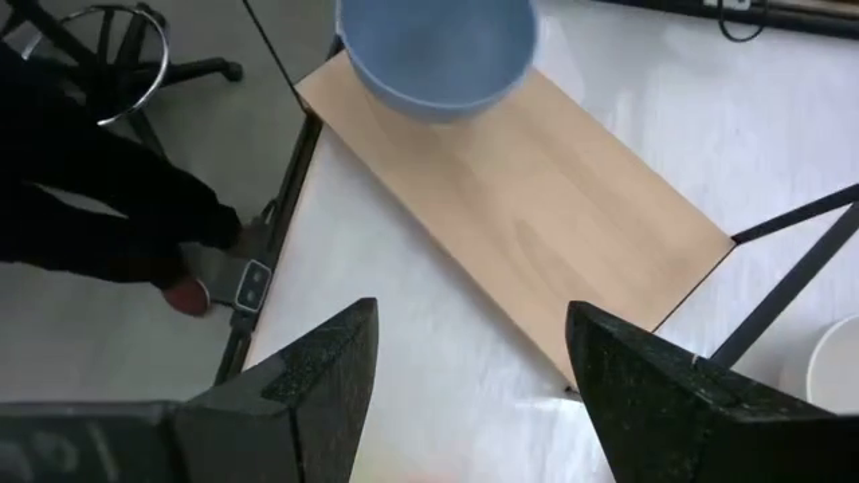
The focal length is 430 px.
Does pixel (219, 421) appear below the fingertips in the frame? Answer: Yes.
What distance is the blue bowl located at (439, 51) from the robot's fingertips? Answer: 33.8 cm.
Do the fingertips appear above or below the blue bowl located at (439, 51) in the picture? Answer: Below.
